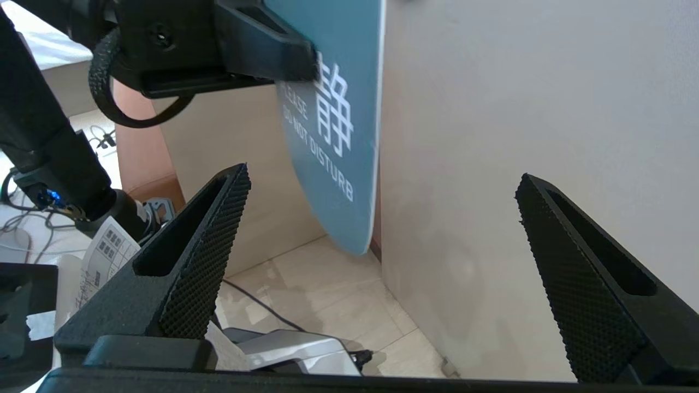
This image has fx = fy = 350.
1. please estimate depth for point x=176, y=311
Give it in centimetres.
7.0 centimetres.
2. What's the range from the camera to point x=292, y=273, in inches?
40.3 inches.
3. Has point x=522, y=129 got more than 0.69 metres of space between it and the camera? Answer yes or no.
No.
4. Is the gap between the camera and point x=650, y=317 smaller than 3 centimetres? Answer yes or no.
No.
